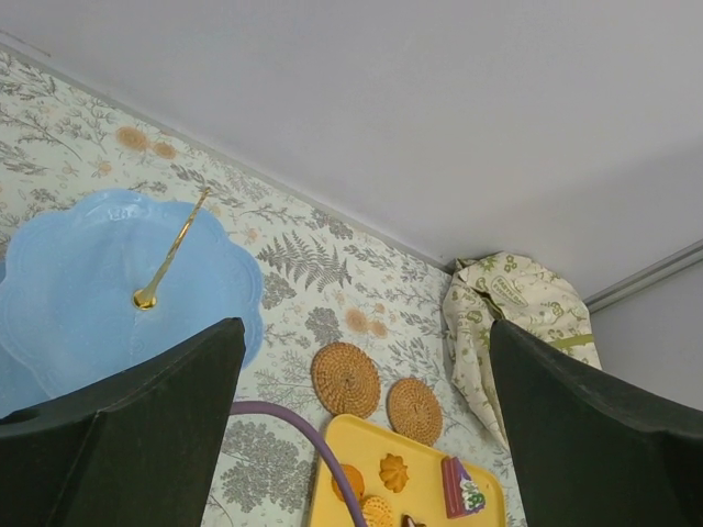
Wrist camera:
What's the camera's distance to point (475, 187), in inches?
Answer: Approximately 29.9 in.
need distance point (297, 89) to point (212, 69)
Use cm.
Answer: 10.9 cm or so.
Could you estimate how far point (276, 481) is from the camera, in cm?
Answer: 50.5 cm.
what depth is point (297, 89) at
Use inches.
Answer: Maybe 24.9 in.
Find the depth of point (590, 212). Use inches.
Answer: 31.3 in or so.
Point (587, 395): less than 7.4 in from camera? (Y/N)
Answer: Y
